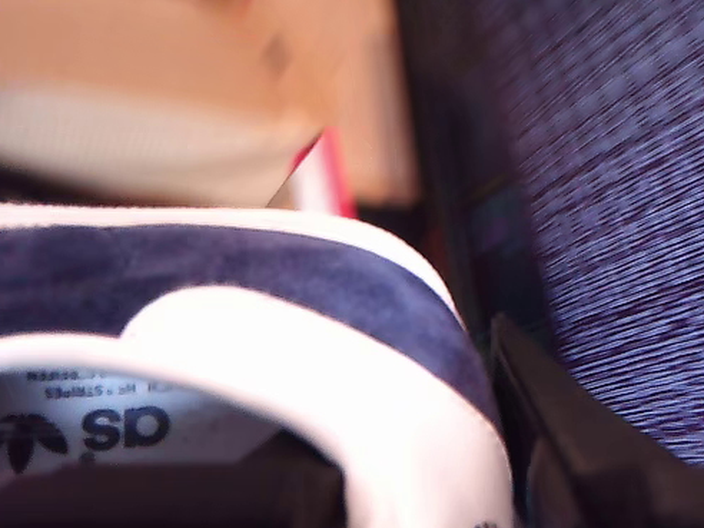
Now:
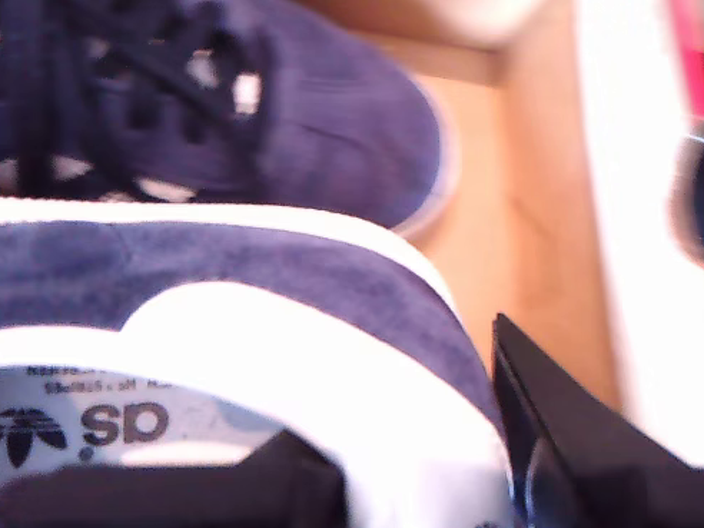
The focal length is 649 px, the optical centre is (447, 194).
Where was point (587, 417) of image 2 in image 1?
on the gripper
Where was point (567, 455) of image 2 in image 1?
on the gripper
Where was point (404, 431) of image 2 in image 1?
moved
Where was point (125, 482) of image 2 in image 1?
on the gripper
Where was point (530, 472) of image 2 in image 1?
on the gripper
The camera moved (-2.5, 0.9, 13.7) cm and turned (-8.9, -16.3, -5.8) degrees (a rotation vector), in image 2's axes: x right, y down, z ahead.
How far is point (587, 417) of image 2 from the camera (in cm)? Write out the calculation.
In image 1: it moves with the camera, so can't triangulate
Estimated depth ≈ 8.9 cm
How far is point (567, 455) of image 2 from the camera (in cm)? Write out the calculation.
In image 1: it moves with the camera, so can't triangulate
Estimated depth ≈ 8.0 cm
